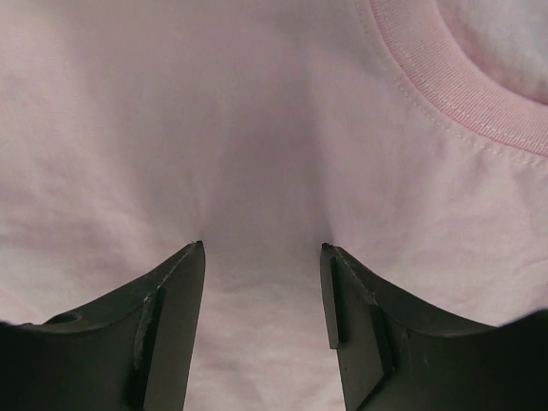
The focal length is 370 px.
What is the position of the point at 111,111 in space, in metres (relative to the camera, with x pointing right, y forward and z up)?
(-0.064, 0.146, 0.037)

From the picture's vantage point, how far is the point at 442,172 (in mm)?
149

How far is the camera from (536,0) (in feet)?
0.427

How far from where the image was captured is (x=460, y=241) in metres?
0.157

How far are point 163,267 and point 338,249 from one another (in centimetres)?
6.5

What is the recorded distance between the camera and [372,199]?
6.04 inches

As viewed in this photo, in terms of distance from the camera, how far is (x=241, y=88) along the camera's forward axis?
142 mm

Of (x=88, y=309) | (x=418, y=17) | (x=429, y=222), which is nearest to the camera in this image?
(x=88, y=309)

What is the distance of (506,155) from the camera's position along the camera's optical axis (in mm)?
146

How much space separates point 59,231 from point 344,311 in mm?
128

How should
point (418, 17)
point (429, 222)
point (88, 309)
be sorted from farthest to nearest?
point (429, 222), point (418, 17), point (88, 309)

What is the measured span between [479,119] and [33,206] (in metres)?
0.187

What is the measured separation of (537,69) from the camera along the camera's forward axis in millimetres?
137

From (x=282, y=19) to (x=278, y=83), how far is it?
22 millimetres

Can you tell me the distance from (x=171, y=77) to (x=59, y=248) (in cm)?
9.2

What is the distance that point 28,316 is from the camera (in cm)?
17.6

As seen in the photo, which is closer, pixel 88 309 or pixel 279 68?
pixel 88 309

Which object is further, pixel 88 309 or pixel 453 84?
pixel 453 84

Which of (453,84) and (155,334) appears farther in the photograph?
(453,84)

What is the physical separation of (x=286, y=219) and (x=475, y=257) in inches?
3.27

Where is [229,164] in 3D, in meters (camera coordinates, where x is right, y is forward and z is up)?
(-0.018, 0.151, 0.016)

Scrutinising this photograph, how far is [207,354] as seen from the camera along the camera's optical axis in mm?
179

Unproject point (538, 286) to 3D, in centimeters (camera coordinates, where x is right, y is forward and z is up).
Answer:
(11.6, 16.2, -3.5)
